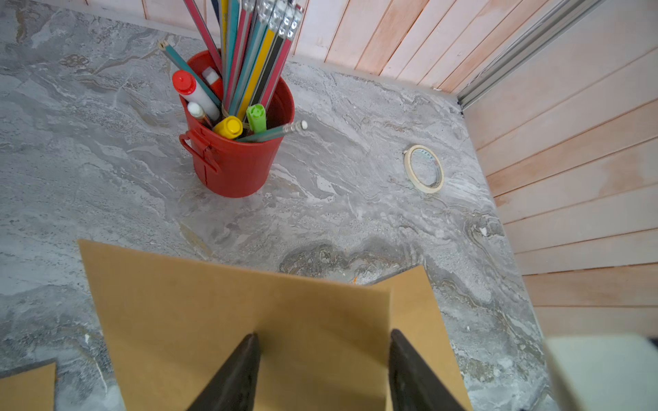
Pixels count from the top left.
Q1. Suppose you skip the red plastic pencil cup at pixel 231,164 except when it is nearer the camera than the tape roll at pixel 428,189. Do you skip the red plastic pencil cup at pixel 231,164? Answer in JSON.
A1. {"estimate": "no"}

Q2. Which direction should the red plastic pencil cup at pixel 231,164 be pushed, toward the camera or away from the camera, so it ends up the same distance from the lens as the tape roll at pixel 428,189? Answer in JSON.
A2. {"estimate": "away from the camera"}

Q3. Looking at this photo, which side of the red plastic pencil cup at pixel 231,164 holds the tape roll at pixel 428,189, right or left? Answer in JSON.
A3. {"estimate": "right"}

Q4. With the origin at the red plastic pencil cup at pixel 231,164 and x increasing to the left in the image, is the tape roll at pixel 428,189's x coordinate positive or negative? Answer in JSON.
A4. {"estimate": "negative"}

